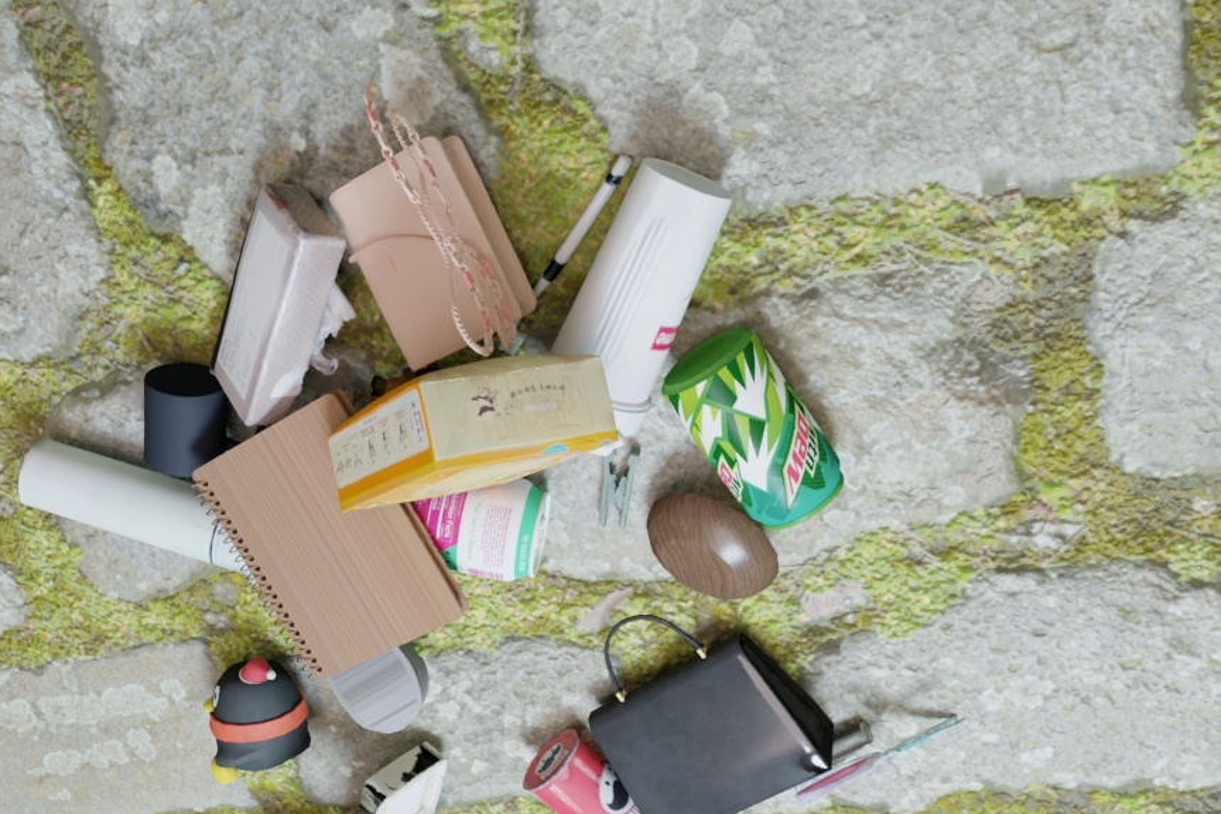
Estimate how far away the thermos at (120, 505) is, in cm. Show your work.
Edge pixels: (18, 474), (233, 544)
Real size parallel to the image plane ≈ 20.8 cm
Size in the image = √((233 - 18)² + (544 - 474)²) = 226 px
Focal length ≈ 1300 px
Distance from the camera = focal length × real size / size in the image = 1300 × 20.8 / 226 = 119.6 cm
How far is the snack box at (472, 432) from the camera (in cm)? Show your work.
Edge pixels: (329, 457), (609, 395)
Real size parallel to the image plane ≈ 21.1 cm
Size in the image = √((609 - 329)² + (457 - 395)²) = 287 px
Distance from the camera = focal length × real size / size in the image = 1300 × 21.1 / 287 = 95.6 cm
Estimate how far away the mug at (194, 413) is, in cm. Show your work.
Edge pixels: (188, 362), (188, 480)
Real size parallel to the image plane ≈ 10.3 cm
Size in the image = 480 - 362 = 118 px
Distance from the camera = focal length × real size / size in the image = 1300 × 10.3 / 118 = 113.5 cm
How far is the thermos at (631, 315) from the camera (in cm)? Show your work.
Edge pixels: (724, 188), (617, 428)
Real size parallel to the image plane ≈ 19.9 cm
Size in the image = √((724 - 617)² + (428 - 188)²) = 263 px
Distance from the camera = focal length × real size / size in the image = 1300 × 19.9 / 263 = 98.4 cm
